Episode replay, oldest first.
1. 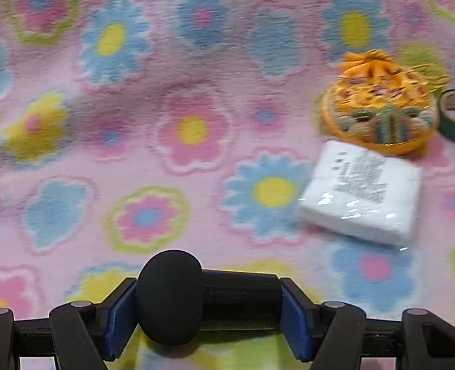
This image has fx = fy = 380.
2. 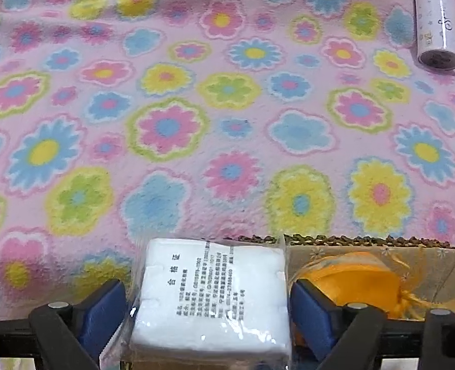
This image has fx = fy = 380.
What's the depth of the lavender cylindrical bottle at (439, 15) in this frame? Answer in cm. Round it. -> 40 cm.
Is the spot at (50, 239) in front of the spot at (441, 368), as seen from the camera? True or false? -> False.
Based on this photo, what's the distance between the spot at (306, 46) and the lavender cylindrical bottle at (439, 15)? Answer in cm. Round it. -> 19 cm.
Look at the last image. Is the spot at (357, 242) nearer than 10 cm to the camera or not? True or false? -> False.
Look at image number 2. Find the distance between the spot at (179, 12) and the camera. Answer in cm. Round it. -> 46 cm.
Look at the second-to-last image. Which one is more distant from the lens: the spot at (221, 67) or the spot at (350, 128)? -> The spot at (221, 67).
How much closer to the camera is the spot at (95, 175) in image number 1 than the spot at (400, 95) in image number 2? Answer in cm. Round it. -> 14 cm.
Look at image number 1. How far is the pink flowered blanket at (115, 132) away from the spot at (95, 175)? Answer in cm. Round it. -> 4 cm.
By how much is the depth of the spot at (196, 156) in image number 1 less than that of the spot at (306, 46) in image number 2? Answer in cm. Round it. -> 19 cm.
